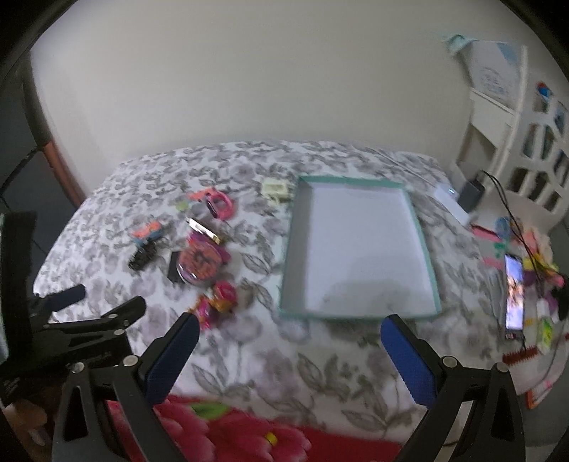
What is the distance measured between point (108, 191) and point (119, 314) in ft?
2.538

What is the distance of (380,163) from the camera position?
51.7cm

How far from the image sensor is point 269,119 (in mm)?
592

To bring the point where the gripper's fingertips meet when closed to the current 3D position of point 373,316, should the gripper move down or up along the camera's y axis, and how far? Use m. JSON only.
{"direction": "down", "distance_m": 0.050}

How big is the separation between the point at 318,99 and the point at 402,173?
31.7 centimetres

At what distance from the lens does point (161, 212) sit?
46.7 centimetres

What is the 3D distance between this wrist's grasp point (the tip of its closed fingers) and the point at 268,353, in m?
0.174

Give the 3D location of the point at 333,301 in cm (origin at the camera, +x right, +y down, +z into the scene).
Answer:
(6.6, 7.4, 30.6)

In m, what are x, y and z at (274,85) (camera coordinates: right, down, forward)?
(-0.041, -0.478, 0.503)

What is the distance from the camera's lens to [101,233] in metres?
0.452

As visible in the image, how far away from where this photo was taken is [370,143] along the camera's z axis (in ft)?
1.922

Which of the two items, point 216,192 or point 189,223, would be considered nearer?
point 189,223

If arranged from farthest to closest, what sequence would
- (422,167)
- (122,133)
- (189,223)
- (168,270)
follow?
(122,133)
(422,167)
(189,223)
(168,270)

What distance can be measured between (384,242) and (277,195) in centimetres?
22.5

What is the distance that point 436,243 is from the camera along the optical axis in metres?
0.352

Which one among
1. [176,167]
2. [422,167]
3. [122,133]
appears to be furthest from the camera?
[122,133]

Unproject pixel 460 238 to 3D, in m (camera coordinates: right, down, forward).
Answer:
(0.362, -0.026, 0.355)

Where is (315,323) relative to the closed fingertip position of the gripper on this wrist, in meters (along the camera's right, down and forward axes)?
(0.036, 0.065, 0.161)

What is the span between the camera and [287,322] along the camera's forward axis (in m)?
0.294

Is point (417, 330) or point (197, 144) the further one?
point (197, 144)

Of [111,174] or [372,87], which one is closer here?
[372,87]

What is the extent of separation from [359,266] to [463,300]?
204mm

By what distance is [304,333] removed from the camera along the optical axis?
283 millimetres

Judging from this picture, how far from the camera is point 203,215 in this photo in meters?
0.420

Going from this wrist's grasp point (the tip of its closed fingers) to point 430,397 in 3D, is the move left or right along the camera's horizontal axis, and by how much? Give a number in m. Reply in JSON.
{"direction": "right", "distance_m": 0.052}

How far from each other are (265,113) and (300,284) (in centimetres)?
54.3

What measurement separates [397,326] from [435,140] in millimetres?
702
